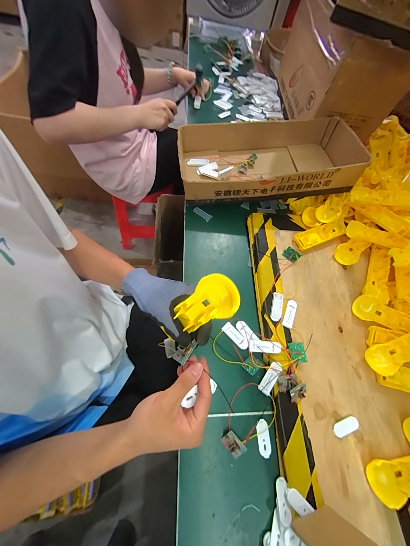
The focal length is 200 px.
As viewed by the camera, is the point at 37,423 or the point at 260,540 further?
the point at 37,423

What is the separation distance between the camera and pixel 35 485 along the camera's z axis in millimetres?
244

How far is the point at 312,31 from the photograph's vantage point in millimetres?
558

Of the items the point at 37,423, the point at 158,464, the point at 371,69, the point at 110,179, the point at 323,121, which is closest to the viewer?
the point at 37,423

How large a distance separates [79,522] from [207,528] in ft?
3.229

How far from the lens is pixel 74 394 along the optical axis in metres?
0.337

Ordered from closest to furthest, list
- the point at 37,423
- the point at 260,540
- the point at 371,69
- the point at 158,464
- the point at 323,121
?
1. the point at 260,540
2. the point at 37,423
3. the point at 371,69
4. the point at 323,121
5. the point at 158,464

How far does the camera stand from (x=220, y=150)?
1.921 ft

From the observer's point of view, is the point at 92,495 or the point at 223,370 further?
the point at 92,495

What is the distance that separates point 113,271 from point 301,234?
42.1 centimetres

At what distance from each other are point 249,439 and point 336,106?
78.9 centimetres

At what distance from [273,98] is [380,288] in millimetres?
741

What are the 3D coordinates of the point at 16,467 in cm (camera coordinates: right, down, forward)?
(-24.5, 25.3, 26.1)

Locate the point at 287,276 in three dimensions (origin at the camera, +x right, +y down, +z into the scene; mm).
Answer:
(184, 9, 449)

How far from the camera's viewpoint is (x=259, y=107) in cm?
71.6

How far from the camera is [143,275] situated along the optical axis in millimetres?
312

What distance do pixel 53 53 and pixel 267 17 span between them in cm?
94.0

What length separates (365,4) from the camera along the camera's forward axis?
380 mm

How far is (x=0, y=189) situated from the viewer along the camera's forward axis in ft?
0.694

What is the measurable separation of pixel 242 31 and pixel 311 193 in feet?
3.260

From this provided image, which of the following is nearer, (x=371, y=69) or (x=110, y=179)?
(x=371, y=69)

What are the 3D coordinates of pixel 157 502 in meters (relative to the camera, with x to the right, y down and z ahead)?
(-0.186, 0.897, 0.787)

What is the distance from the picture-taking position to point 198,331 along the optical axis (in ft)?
0.932
